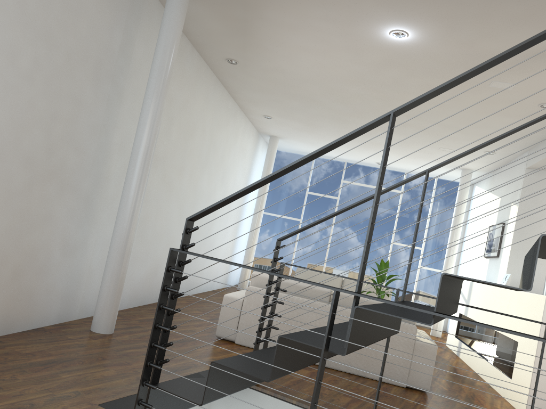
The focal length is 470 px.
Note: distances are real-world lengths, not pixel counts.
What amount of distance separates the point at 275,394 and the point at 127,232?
140 centimetres

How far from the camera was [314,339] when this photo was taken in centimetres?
172

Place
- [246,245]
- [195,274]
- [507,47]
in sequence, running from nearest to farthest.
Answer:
[507,47]
[195,274]
[246,245]

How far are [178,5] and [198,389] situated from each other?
251cm

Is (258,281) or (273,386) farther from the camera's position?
(258,281)

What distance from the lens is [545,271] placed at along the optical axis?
198 inches

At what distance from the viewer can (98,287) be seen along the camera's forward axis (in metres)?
3.51

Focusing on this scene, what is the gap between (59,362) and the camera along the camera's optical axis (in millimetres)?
2366

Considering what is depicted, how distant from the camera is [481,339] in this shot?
462 cm

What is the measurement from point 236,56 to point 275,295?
2.50 meters

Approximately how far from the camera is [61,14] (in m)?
2.56

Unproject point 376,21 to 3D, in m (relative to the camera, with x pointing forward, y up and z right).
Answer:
(3.17, 1.31, 0.69)

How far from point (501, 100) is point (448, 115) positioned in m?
0.67

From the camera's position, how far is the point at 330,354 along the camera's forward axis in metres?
2.24

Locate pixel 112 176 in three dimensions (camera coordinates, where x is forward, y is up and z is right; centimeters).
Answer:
(339, 29, -115)

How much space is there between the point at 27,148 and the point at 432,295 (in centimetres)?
664

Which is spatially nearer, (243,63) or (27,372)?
(27,372)

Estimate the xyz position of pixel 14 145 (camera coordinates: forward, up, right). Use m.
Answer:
(2.42, 0.36, -1.32)

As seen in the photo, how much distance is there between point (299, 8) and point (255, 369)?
2.47 metres

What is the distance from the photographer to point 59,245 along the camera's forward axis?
116 inches

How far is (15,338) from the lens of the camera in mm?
2602

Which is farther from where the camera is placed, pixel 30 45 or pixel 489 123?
pixel 489 123

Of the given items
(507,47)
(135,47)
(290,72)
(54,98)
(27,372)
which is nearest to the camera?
(27,372)
